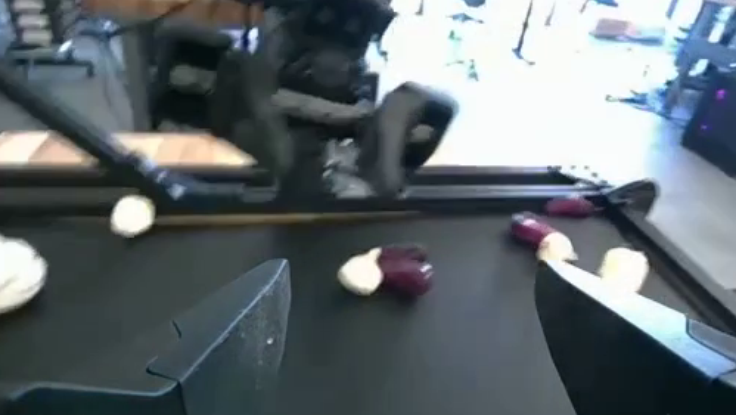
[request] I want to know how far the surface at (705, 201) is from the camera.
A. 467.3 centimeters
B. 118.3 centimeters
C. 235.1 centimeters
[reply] C
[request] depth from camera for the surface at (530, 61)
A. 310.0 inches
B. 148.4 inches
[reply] B
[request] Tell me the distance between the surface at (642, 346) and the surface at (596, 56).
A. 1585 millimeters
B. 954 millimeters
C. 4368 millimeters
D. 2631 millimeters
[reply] C
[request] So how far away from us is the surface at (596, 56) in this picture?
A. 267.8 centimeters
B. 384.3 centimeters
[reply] B
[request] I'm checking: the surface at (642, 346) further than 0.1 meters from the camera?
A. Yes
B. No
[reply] B
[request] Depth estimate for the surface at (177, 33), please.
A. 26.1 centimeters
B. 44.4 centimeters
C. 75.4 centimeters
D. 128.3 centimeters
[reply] A
